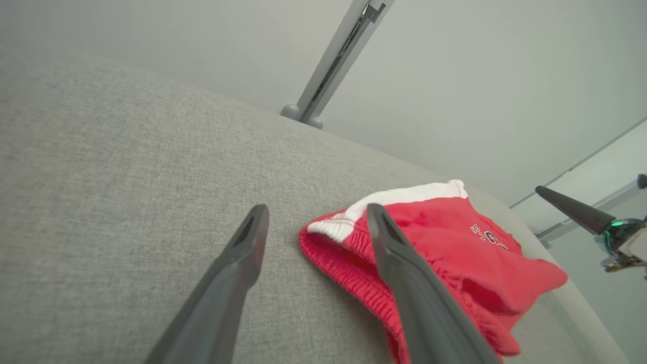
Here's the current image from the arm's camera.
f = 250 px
### Could you tell me how far apart point (x=71, y=226) and point (x=343, y=160) really are? In mm, please.
around 236 mm

### please estimate depth for point (x=102, y=312)
In mm, please.
around 91 mm

### Is the distance from the camera to point (x=343, y=160) smaller than the distance from the camera to point (x=285, y=283)? Yes or no?
no

### Point (x=205, y=211) nearer to the lens than point (x=82, y=340)? Yes or no?
no

### depth of point (x=104, y=280)
In mm, please.
around 98 mm

### Say the depth of point (x=71, y=226). In mm, please.
around 104 mm

